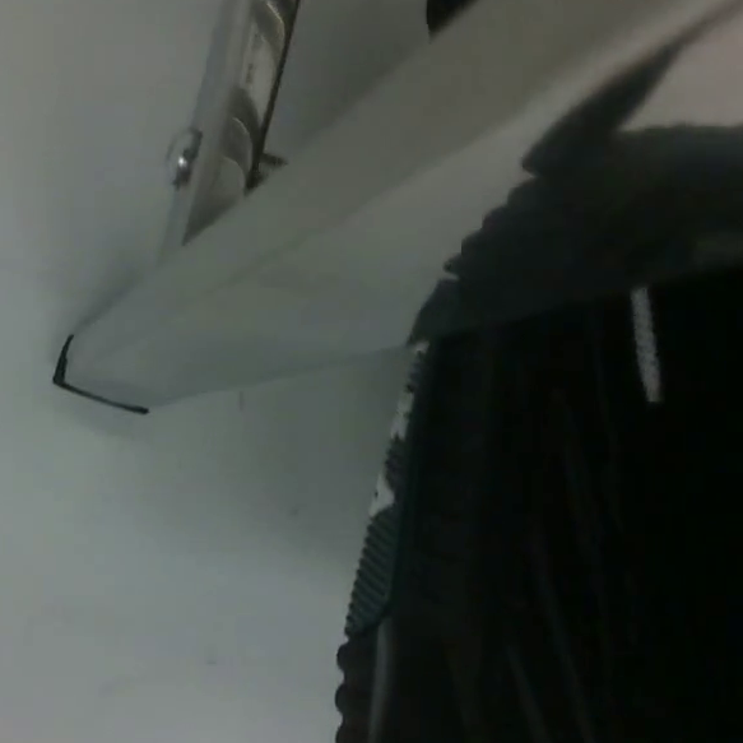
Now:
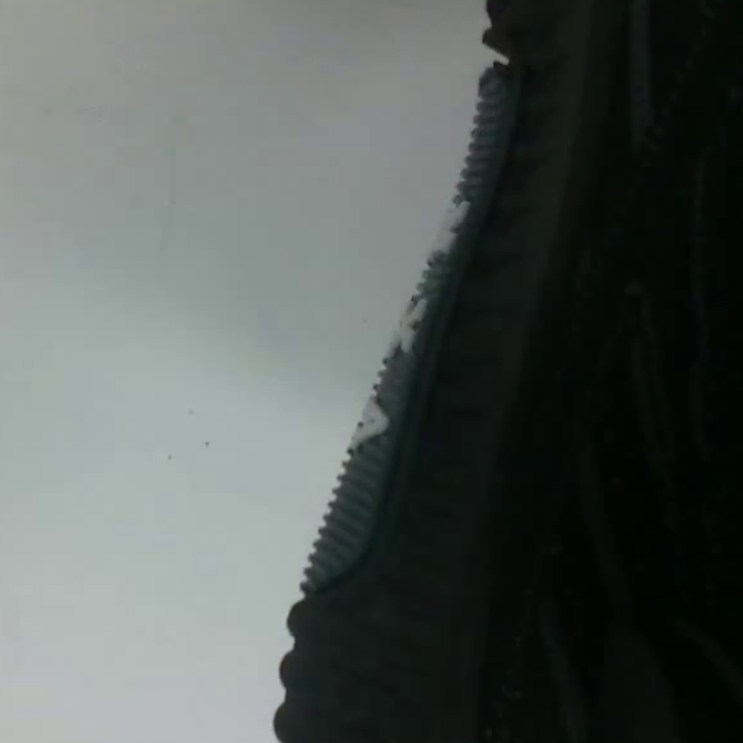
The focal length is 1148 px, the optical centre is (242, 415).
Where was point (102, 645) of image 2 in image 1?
out of view
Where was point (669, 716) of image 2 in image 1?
on the gripper
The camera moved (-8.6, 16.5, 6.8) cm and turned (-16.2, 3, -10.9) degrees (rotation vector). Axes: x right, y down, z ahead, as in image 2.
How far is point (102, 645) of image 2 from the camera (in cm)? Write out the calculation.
Match in image 1: out of view, so can't triangulate
Depth ≈ 24.4 cm
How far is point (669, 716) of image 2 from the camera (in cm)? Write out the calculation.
Match in image 1: it moves with the camera, so can't triangulate
Depth ≈ 9.5 cm
